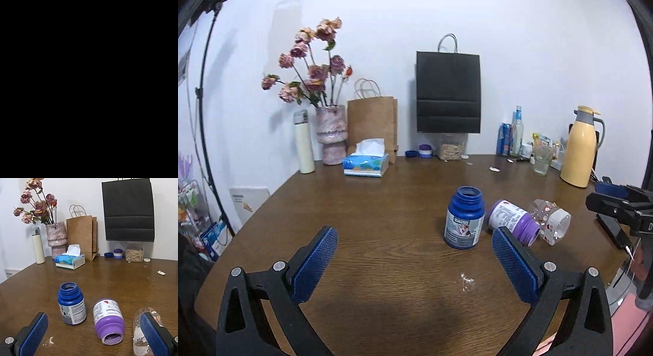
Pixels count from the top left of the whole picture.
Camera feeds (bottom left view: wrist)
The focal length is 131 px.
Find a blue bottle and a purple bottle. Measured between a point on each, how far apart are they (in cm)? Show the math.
Blue bottle: at (72, 304), depth ≈ 27.8 cm
Purple bottle: at (109, 321), depth ≈ 23.5 cm
Gap across the image ≈ 8.1 cm
Depth gap = 27.8 − 23.5 = 4.3 cm
Distance = √(gap across the image² + depth gap²) = √(8.1² + 4.3²) = 9.2 cm
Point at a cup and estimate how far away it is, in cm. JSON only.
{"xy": [140, 339], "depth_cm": 19.4}
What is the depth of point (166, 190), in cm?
52.3
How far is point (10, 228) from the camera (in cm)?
100.1
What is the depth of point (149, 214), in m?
0.509
